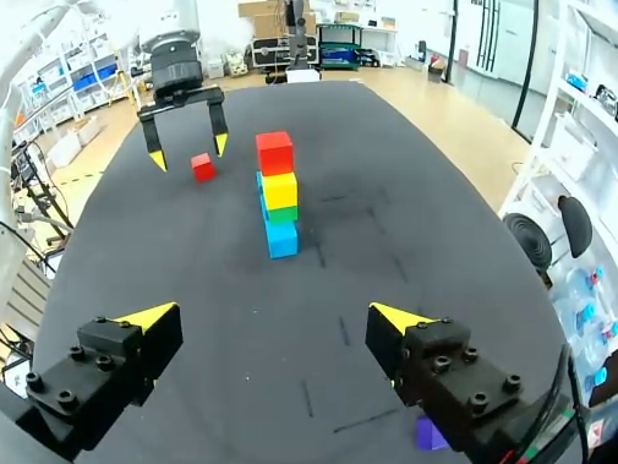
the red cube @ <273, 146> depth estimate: 9 inches
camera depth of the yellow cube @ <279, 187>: 9 inches
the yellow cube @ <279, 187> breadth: 1 inch
